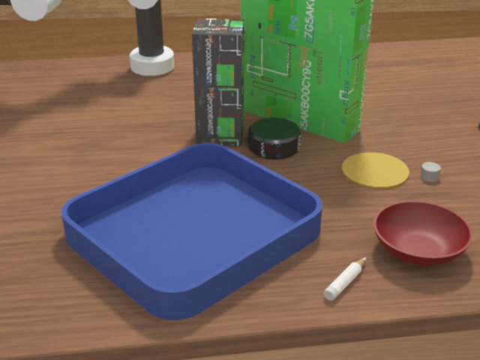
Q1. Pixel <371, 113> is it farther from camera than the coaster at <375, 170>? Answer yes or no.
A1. Yes.

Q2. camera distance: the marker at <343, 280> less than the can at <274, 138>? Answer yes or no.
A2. Yes.

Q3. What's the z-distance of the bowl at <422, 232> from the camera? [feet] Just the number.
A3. 3.0

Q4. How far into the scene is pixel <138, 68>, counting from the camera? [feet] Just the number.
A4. 4.5

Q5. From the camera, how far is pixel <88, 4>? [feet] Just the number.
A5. 13.9

